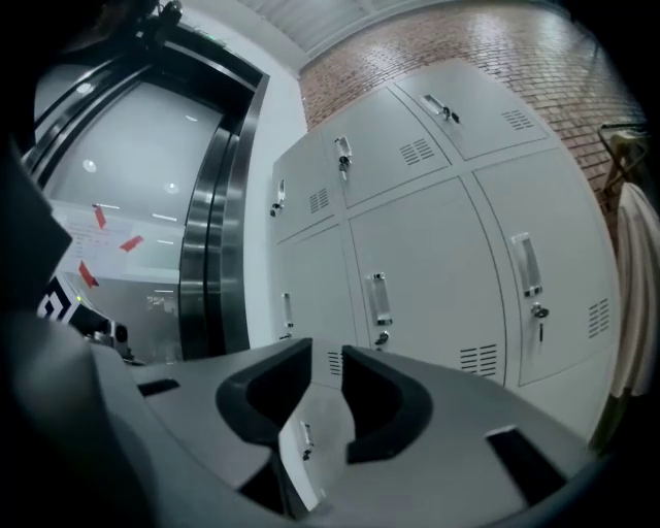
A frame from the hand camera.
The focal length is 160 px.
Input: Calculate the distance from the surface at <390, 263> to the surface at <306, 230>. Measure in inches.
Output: 10.3 in.
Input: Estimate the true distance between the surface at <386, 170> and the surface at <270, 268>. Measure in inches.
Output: 18.6 in.
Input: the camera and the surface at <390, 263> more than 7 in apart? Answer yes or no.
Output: Yes.
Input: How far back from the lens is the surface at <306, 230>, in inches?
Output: 17.8 in.
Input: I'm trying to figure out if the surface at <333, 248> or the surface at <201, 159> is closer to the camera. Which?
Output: The surface at <333, 248>.
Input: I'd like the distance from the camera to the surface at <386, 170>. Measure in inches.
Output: 12.8 in.
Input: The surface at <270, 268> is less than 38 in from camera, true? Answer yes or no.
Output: Yes.
